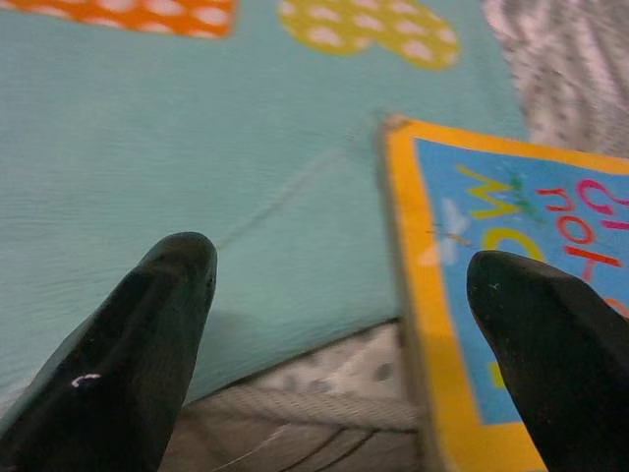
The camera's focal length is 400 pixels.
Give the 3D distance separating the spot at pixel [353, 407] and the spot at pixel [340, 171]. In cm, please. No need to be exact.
About 10 centimetres.
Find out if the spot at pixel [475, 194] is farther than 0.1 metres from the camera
yes
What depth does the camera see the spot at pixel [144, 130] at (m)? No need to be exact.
0.18 metres from the camera.
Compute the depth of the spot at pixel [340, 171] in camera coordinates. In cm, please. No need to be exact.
It's roughly 19 centimetres from the lens.
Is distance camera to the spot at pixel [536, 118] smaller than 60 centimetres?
yes
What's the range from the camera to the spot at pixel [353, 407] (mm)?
Depth: 136 millimetres.
